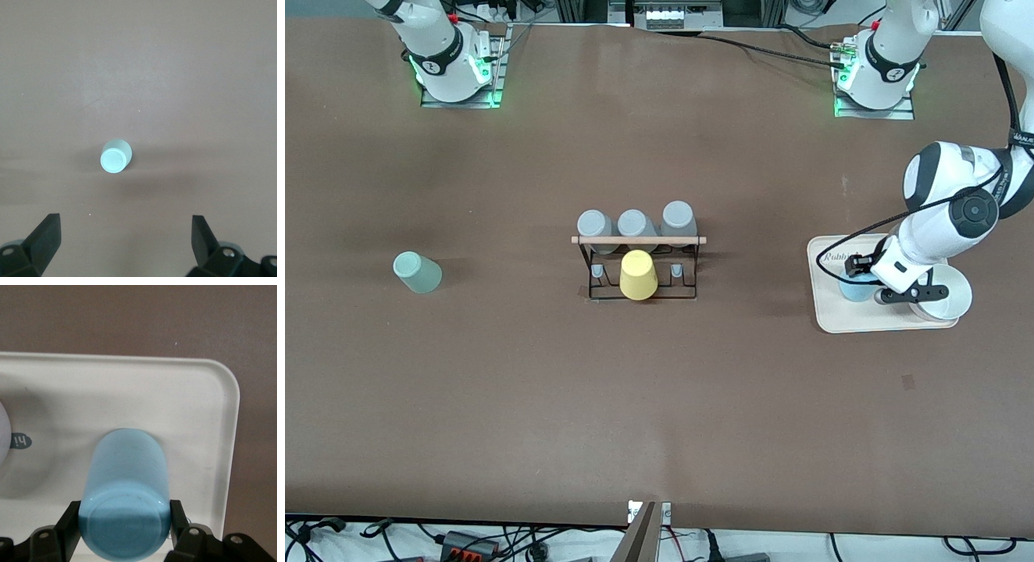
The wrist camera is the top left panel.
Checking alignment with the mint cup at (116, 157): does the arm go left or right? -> Left
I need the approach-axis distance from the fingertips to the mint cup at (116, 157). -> 32.0 cm
